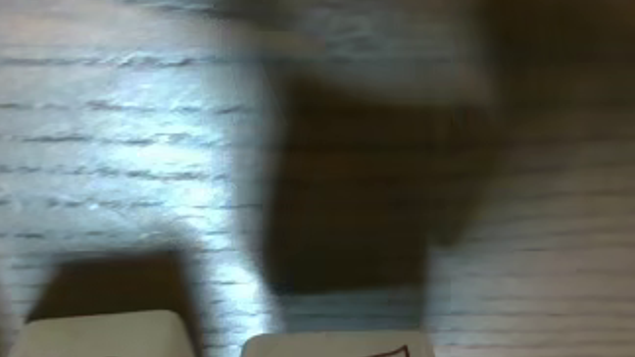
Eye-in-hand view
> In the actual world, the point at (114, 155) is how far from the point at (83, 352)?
~3.5 centimetres
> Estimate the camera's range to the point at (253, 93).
~9.2 centimetres
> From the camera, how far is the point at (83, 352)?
~10.6 centimetres
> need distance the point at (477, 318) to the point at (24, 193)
~8.1 centimetres
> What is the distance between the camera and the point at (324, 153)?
~9.7 centimetres
